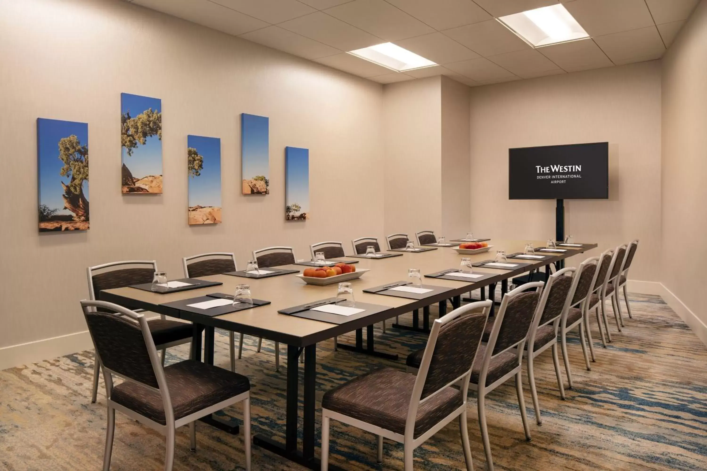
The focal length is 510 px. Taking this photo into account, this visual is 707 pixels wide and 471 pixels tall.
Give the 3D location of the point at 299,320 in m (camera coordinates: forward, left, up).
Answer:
(2.28, 0.24, -0.38)

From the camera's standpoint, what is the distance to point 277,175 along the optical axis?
21.5ft

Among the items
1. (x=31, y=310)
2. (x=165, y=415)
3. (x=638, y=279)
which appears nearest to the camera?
(x=165, y=415)

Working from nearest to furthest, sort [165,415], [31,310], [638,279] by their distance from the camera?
1. [165,415]
2. [31,310]
3. [638,279]

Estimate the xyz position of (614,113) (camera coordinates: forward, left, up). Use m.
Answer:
(7.63, -3.88, 1.82)

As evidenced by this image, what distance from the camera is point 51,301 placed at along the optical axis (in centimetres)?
446

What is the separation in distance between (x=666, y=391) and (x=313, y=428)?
2668 millimetres

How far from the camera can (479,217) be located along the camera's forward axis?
8891 mm

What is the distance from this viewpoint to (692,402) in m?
3.41

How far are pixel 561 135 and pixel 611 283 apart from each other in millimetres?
3715

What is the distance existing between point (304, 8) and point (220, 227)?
2511 millimetres

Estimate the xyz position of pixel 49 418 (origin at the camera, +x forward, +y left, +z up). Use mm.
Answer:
(3121, 1849, -1117)

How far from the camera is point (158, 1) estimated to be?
4887 mm

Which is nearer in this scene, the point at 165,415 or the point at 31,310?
the point at 165,415

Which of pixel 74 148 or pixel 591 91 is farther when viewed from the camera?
pixel 591 91

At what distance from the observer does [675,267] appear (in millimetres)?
6270

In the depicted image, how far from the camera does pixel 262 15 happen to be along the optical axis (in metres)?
5.31

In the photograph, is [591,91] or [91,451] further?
[591,91]

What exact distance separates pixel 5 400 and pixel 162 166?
8.43 ft

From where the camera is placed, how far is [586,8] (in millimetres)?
5285

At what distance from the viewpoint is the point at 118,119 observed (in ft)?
15.9

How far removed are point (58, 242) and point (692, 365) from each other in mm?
5434

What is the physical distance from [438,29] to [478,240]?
2.62 metres
